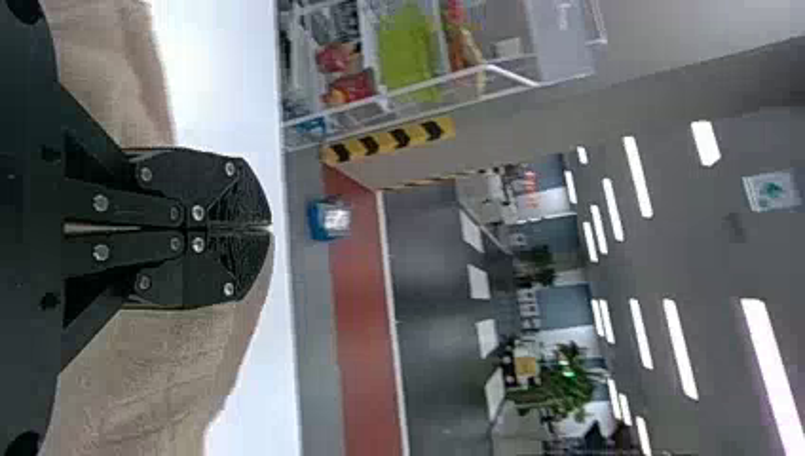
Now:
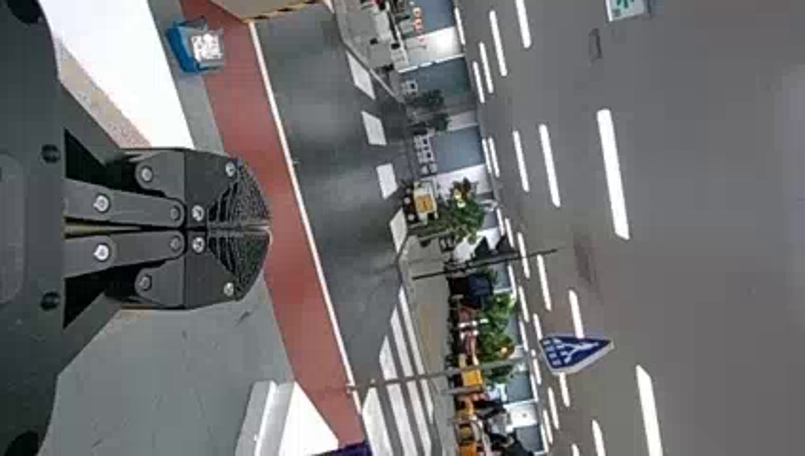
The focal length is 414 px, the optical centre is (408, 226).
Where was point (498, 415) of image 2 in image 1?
out of view
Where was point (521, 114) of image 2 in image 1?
[641, 283]
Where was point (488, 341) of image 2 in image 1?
out of view
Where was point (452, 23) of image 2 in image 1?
[563, 184]
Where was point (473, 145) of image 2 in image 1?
[582, 303]
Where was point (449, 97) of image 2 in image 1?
[557, 253]
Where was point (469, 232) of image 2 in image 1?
[576, 407]
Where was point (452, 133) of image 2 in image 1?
[559, 289]
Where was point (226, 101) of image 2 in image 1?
[345, 263]
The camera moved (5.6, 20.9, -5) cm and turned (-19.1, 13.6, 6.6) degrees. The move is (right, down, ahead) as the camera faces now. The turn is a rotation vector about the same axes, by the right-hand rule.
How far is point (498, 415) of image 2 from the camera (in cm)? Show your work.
Same point in image 1: out of view, so can't triangulate
Depth ~ 1058.7 cm
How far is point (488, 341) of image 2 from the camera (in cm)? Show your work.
Same point in image 1: out of view, so can't triangulate
Depth ~ 1147.6 cm
